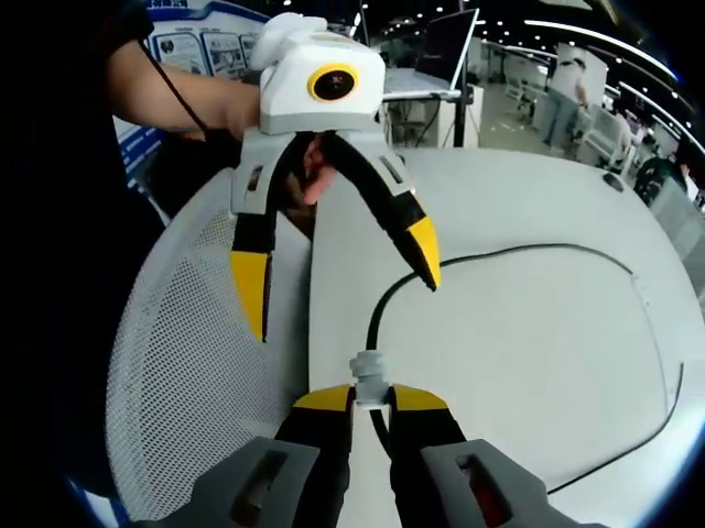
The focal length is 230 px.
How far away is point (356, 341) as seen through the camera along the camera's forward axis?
0.790ft

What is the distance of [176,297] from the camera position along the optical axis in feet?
0.544

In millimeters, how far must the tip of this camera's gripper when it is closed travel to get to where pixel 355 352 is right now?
111

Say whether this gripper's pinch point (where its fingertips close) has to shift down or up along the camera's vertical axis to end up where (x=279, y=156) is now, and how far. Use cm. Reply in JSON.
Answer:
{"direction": "up", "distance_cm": 13.2}

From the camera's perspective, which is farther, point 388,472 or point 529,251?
point 529,251

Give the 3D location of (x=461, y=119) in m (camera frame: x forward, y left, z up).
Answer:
(0.536, -0.291, 0.459)

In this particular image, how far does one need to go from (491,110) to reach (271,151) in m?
4.610

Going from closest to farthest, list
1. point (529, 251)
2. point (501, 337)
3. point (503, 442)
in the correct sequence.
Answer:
point (503, 442), point (501, 337), point (529, 251)

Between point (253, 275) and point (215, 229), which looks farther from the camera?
point (215, 229)

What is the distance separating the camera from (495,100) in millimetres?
3191

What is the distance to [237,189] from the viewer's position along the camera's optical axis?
117mm

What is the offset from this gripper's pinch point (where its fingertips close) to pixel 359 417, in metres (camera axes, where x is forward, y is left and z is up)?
(0.067, 0.007, -0.075)

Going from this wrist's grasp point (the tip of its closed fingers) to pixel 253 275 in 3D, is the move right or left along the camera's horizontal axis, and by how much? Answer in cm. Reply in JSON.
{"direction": "left", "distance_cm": 6.3}

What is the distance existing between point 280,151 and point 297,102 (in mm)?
33

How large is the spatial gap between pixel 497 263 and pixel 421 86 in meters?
0.446

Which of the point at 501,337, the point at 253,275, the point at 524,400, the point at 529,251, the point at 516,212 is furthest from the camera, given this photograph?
the point at 516,212

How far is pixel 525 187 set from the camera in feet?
1.234

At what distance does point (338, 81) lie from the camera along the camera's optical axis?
3.55 inches

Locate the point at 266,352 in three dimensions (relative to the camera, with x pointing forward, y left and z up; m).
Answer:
(0.231, 0.106, -0.087)

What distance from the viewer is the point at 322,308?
0.268 m

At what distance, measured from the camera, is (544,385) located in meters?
0.175

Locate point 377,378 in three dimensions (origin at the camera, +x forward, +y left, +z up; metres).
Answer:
(0.112, -0.008, -0.054)

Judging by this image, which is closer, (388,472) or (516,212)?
(388,472)

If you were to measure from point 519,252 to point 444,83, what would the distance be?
0.423 metres

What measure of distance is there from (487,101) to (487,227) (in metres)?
4.941

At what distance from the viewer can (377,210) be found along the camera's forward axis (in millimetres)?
151

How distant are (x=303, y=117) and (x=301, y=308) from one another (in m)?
0.228
